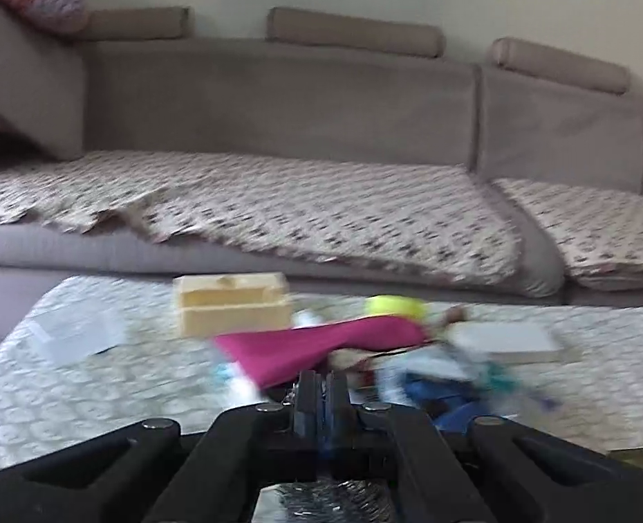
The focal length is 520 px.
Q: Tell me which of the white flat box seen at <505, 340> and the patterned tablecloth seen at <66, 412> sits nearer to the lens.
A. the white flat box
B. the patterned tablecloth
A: B
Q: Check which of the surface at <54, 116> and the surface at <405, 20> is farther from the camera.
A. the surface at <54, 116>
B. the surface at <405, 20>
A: B
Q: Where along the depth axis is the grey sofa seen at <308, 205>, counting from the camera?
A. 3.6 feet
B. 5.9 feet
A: A
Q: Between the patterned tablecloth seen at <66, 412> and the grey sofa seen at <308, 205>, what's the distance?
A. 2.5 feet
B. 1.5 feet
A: A
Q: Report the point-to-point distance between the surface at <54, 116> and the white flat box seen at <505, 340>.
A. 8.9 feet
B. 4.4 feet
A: B
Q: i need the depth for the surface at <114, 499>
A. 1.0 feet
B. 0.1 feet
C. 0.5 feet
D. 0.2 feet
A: D
